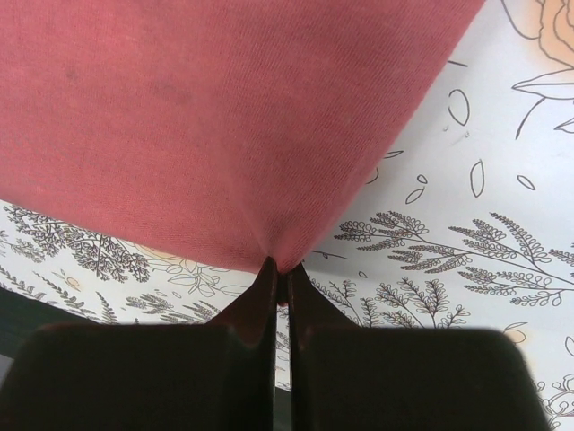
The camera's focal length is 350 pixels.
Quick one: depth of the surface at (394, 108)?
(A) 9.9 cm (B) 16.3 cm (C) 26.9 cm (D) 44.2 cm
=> A
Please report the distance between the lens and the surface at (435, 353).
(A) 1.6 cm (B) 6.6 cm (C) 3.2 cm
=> C
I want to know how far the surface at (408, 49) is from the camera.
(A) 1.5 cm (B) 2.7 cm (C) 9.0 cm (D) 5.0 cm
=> C
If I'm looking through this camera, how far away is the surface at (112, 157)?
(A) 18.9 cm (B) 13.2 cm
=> B
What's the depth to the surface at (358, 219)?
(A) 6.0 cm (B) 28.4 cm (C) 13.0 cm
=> C
